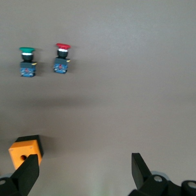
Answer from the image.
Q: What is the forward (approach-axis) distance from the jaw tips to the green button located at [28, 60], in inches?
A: For the fingertips to be even with the green button located at [28, 60], the arm must advance 11.3 inches.
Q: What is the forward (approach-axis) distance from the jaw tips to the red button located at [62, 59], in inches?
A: For the fingertips to be even with the red button located at [62, 59], the arm must advance 11.2 inches.
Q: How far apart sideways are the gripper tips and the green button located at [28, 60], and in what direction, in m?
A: For the fingers to line up with the green button located at [28, 60], the hand should shift 0.173 meters to the left.
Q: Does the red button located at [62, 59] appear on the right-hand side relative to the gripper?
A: nope
